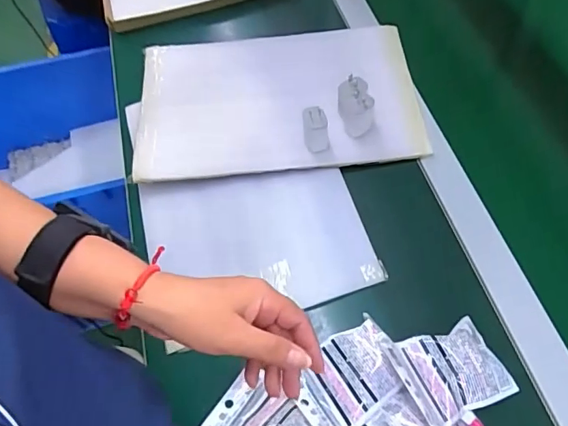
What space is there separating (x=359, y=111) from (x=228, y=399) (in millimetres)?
400

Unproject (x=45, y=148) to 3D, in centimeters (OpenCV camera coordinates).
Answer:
(-64.3, -17.5, 139.6)

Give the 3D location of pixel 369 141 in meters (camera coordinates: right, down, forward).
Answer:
(0.124, -0.100, 0.673)

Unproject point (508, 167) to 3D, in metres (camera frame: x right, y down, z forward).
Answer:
(0.630, -0.127, 1.291)

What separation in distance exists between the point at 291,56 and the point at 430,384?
1.858ft

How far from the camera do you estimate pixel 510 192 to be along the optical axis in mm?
1306

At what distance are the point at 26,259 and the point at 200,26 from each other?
697mm

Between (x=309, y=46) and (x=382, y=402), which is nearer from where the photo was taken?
(x=382, y=402)

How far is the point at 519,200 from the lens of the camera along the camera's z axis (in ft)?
4.292

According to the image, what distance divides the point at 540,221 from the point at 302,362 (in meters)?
1.199

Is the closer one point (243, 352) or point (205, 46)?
point (243, 352)

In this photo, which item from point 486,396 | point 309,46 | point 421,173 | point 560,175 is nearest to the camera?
point 486,396

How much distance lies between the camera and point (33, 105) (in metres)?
1.322

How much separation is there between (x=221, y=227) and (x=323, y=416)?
318 millimetres

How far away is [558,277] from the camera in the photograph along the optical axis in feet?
4.386

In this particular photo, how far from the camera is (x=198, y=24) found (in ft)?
3.051

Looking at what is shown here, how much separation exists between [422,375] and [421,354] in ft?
0.072

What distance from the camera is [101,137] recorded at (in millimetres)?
1351

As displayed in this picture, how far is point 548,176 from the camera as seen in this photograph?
124.2 cm

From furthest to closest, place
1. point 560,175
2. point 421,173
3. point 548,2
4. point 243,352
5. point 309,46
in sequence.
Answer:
point 560,175
point 548,2
point 309,46
point 421,173
point 243,352

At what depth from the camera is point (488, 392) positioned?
1.540 feet

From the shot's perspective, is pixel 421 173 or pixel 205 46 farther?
pixel 205 46

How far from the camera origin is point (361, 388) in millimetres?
493
